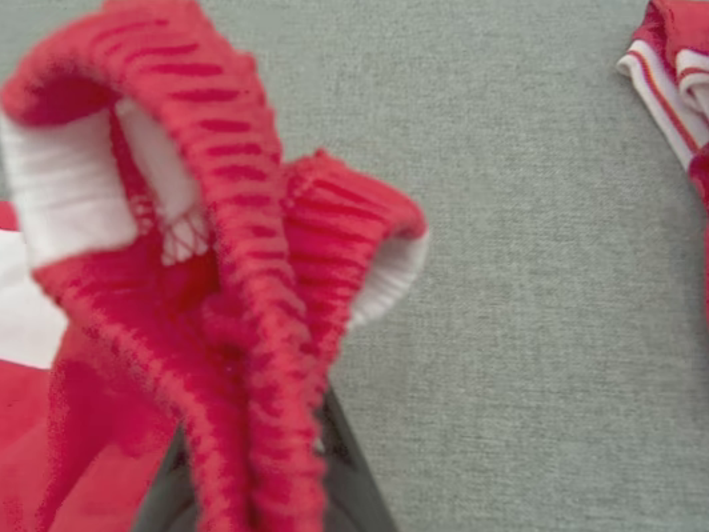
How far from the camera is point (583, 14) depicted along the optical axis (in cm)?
28.0

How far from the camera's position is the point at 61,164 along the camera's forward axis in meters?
0.077

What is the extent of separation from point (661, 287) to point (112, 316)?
170 millimetres

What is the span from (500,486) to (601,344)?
0.166 ft

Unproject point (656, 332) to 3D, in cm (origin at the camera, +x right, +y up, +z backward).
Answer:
(8.0, -1.9, -19.4)

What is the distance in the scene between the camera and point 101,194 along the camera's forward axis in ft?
0.265

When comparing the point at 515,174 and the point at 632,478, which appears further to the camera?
the point at 515,174

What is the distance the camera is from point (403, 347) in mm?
185

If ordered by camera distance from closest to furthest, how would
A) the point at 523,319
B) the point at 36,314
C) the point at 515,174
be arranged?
the point at 36,314, the point at 523,319, the point at 515,174

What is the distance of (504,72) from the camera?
25.5 cm

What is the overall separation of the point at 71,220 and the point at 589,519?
14.1 centimetres

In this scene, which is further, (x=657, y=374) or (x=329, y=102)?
(x=329, y=102)

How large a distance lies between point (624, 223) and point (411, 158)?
0.219 feet

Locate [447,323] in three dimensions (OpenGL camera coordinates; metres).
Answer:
(0.025, -0.016, -0.191)

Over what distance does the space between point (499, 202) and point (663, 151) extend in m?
0.060

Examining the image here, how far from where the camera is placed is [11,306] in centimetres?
16.8

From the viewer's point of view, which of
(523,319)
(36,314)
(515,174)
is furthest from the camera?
(515,174)

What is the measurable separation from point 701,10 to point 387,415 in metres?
0.184

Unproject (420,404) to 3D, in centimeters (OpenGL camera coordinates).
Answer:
(1.7, -3.6, -17.6)

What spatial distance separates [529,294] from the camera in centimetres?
19.8

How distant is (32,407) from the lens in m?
0.155

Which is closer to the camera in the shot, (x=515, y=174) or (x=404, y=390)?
(x=404, y=390)

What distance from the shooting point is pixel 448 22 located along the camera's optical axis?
0.898 ft
